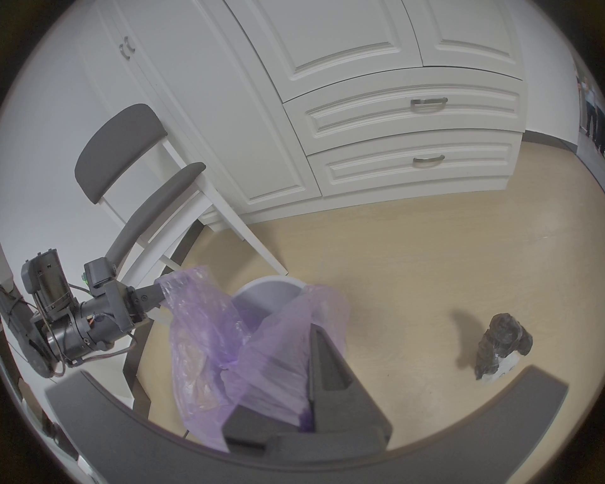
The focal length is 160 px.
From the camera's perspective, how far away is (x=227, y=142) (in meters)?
0.51

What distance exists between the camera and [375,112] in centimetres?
35.2

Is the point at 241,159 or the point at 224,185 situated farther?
the point at 224,185

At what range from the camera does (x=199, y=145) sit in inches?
20.47

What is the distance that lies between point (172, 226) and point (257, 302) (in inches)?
9.54

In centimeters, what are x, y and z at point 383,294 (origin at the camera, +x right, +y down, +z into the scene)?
(21.9, 13.9, 40.2)

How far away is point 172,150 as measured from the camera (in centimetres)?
46.2

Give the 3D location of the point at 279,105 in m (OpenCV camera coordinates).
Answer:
(-0.066, -0.399, 0.388)

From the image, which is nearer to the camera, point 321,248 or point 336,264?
point 336,264

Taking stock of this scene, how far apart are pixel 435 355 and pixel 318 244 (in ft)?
1.59

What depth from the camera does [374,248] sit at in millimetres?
500

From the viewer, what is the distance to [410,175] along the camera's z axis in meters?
0.48

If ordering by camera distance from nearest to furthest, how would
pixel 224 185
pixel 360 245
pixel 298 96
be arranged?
1. pixel 298 96
2. pixel 360 245
3. pixel 224 185

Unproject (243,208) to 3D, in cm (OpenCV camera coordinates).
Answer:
(-29.8, -17.0, 78.4)

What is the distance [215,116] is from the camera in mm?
424

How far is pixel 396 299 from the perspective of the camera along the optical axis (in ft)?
1.24

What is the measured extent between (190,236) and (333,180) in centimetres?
106.7

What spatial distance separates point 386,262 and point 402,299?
0.394ft

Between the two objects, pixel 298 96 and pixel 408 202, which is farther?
pixel 408 202

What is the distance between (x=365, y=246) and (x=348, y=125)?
378 mm

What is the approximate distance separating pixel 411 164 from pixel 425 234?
231mm

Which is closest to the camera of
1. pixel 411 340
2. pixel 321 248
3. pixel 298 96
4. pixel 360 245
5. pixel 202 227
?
pixel 411 340

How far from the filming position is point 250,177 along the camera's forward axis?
62.3cm
